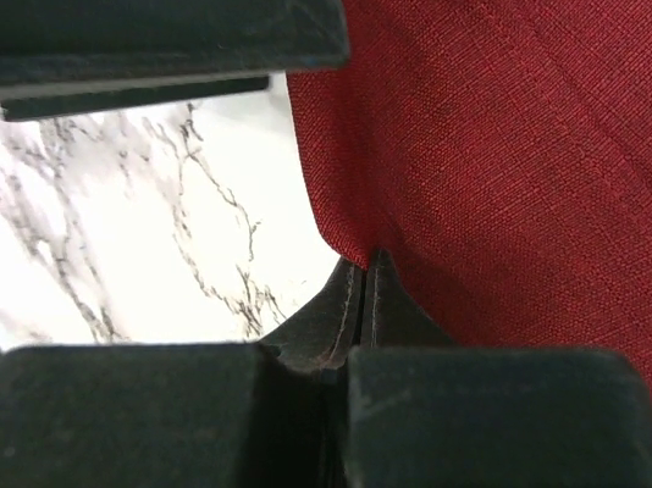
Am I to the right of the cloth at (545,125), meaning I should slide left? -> no
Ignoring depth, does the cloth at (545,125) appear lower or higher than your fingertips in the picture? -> In the picture, the cloth at (545,125) appears higher than the fingertips.
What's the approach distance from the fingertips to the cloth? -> 1.4 centimeters in the pointing direction.
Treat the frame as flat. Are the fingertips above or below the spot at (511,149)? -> The fingertips appear below the spot at (511,149) in the frame.
